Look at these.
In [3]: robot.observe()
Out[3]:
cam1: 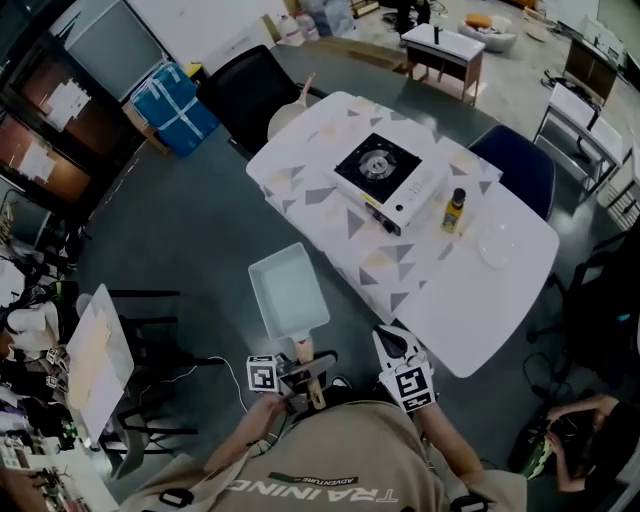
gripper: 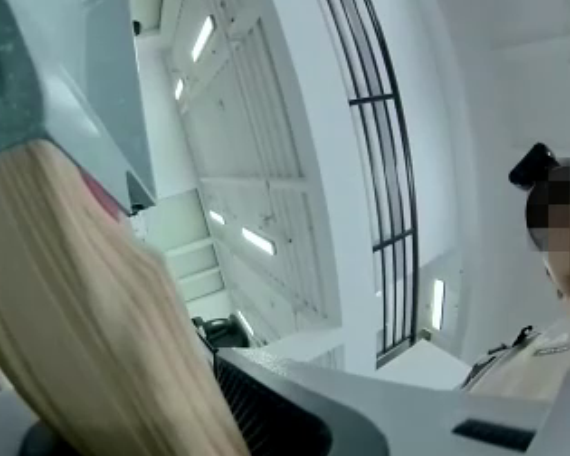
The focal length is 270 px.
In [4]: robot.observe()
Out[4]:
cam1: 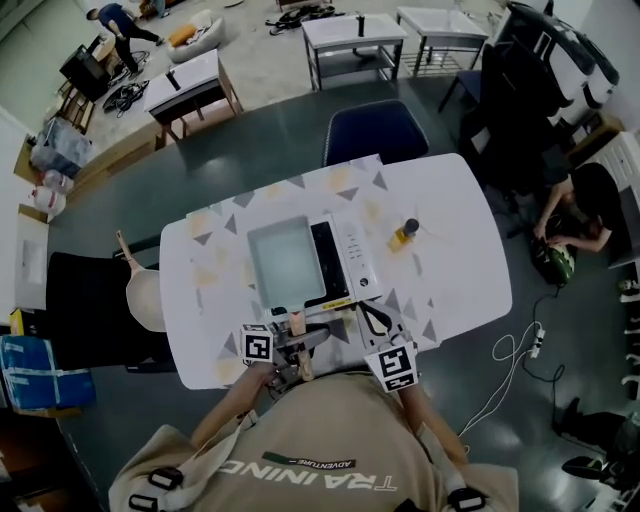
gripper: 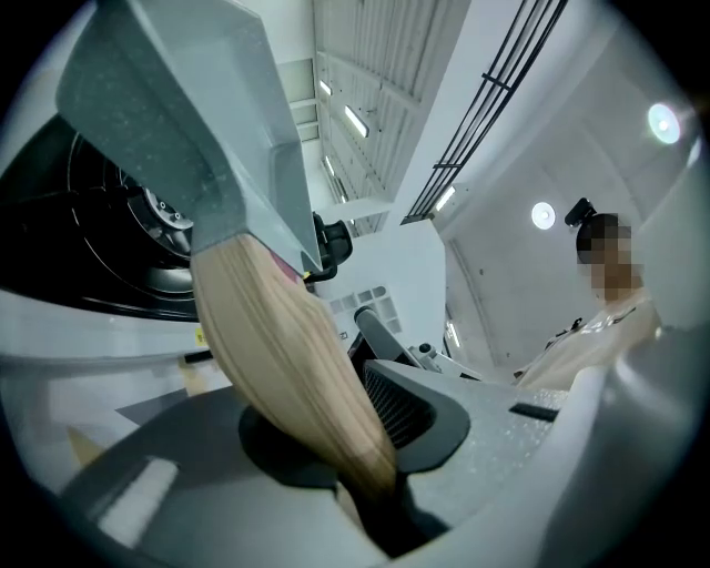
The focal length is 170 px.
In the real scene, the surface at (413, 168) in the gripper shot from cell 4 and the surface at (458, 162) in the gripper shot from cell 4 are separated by 0.81 metres, point to point.
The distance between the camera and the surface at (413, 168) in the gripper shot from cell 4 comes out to 1.52 metres.
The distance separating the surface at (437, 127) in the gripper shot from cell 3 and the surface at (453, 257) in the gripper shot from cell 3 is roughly 1.69 metres.
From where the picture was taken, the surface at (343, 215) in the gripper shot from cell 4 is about 2.04 metres away.
